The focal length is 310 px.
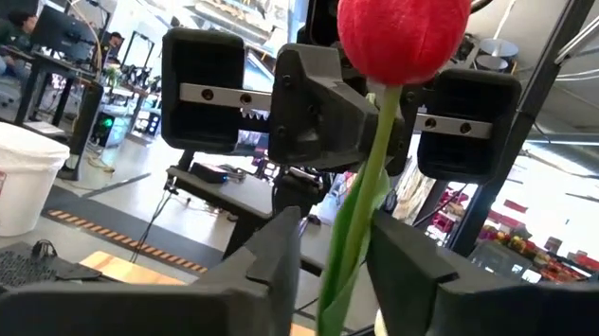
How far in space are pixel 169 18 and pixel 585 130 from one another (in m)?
6.22

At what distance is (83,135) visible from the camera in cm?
306.4

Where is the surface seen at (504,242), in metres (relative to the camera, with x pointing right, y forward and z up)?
(2.300, 3.391, -0.840)

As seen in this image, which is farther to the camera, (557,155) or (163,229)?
(557,155)

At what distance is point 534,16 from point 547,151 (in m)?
2.11

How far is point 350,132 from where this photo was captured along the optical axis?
9.7 centimetres

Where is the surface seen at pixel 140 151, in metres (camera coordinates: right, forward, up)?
(-2.512, 4.854, 0.254)

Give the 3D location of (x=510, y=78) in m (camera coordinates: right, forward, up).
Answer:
(0.111, 0.160, 0.047)

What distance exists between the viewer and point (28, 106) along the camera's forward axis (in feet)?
11.20

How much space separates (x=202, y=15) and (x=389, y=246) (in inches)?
234.00

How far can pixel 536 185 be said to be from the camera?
12.641 ft

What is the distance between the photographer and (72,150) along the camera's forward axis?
3.05m

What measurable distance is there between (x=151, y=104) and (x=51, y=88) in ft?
5.08

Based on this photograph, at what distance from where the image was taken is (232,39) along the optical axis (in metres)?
0.15

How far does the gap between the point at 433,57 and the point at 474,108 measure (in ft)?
0.36

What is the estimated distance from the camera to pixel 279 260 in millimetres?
68

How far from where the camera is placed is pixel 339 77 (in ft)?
0.44

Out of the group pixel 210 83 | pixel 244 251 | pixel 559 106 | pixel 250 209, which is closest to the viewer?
pixel 244 251

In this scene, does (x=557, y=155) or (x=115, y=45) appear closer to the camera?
(x=557, y=155)

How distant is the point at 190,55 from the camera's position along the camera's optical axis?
0.16 metres

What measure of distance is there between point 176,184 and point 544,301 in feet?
4.20

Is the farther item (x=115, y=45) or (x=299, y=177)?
(x=115, y=45)

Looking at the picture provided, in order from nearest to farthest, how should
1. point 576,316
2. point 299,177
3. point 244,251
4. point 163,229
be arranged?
1. point 576,316
2. point 244,251
3. point 299,177
4. point 163,229
